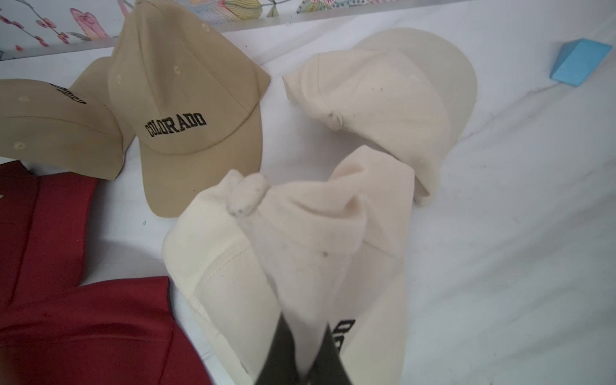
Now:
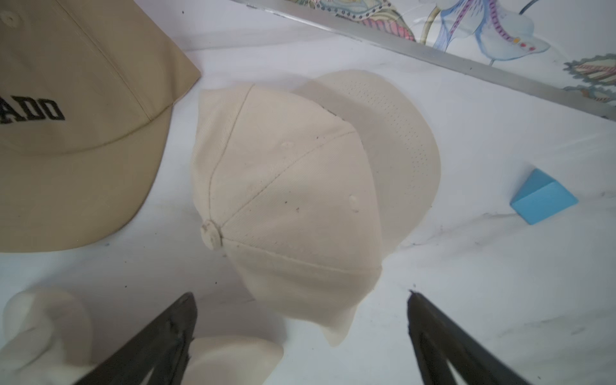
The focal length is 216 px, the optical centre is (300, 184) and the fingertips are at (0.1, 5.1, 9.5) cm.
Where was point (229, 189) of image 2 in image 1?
[336, 95]
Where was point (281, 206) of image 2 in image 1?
[371, 91]
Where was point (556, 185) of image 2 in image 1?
[585, 42]
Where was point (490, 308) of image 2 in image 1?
[564, 160]
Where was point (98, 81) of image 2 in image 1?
[219, 95]
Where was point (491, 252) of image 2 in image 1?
[546, 118]
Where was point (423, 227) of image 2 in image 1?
[476, 118]
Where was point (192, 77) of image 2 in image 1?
[266, 80]
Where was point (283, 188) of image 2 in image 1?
[368, 82]
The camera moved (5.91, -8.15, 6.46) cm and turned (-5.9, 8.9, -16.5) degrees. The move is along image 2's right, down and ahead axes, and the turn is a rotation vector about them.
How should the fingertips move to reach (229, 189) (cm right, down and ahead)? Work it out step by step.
Same point in image 1: (336, 95)
Lens distortion: small, but non-square pixels can throw off triangulation
Estimated depth ≈ 10.9 cm
Right of the camera = (x − centre x) × depth / focal length = (229 − 300) × 10.9 / 216 = -3.6 cm
Down from the camera = (y − centre y) × depth / focal length = (189 − 184) × 10.9 / 216 = 0.3 cm
From the fingertips = (right, down, depth) − fingertips = (-3.6, 0.3, 10.9) − (0.1, 5.1, 9.5) = (-3.7, -4.8, 1.4) cm
Between the fingers? no
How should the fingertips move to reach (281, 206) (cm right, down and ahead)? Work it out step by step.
Same point in image 1: (371, 91)
Lens distortion: small, but non-square pixels can throw off triangulation
Estimated depth ≈ 10.7 cm
Right of the camera = (x − centre x) × depth / focal length = (281 − 300) × 10.7 / 216 = -0.9 cm
Down from the camera = (y − centre y) × depth / focal length = (206 − 184) × 10.7 / 216 = 1.1 cm
From the fingertips = (right, down, depth) − fingertips = (-0.9, 1.1, 10.7) − (0.1, 5.1, 9.5) = (-1.0, -4.0, 1.2) cm
Between the fingers? no
